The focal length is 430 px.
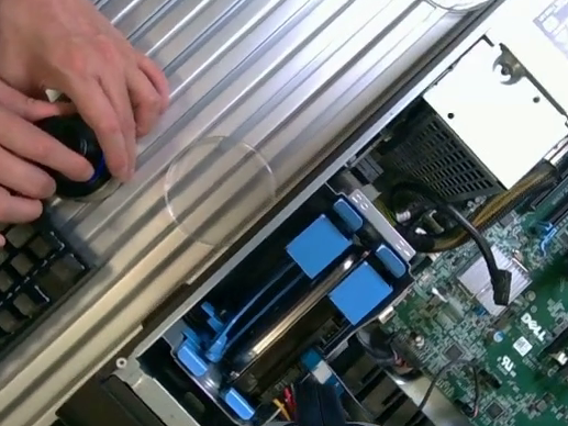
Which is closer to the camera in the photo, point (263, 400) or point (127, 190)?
point (263, 400)

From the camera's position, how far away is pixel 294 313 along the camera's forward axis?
0.729 feet

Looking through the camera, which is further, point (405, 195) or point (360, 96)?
point (360, 96)

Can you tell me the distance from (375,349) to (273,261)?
0.476 feet

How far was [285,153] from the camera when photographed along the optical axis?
384 millimetres

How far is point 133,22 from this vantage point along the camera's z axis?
15.12 inches

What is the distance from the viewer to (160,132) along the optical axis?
380 mm

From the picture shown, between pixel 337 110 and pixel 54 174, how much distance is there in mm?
240

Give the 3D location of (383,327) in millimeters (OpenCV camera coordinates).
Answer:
(83, 96, 355)

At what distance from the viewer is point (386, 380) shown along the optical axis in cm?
27.6

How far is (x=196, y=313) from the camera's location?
0.818ft

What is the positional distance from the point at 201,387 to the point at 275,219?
0.092 meters

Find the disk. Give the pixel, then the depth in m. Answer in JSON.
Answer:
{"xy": [281, 324], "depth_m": 0.222}

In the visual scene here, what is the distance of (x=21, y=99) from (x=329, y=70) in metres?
0.246

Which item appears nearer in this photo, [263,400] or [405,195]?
[263,400]

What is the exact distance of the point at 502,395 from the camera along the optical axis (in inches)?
13.92

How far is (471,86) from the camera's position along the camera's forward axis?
0.698 feet

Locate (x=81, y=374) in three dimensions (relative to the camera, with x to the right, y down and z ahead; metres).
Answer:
(-0.175, 0.140, 0.365)
